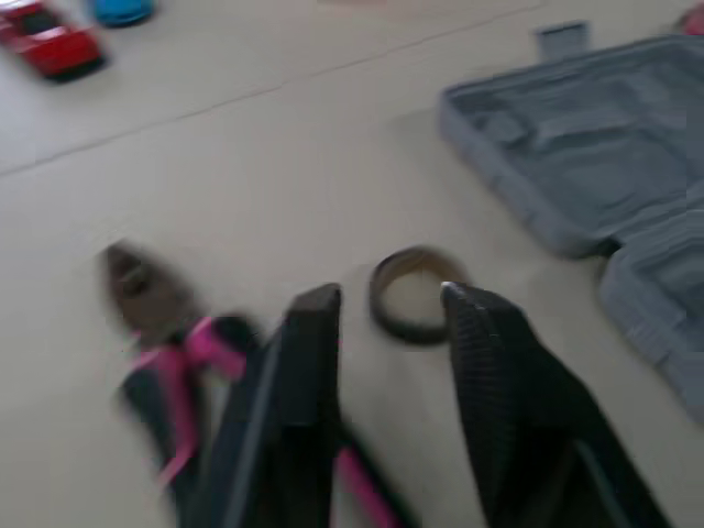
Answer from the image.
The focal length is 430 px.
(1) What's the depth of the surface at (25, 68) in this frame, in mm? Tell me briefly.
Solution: 281 millimetres.
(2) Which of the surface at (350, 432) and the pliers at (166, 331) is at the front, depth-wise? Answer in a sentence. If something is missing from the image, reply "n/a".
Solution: The surface at (350, 432) is nearer.
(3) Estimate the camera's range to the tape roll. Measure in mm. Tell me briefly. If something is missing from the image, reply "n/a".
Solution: Approximately 178 millimetres.
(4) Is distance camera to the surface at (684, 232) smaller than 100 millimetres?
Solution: no
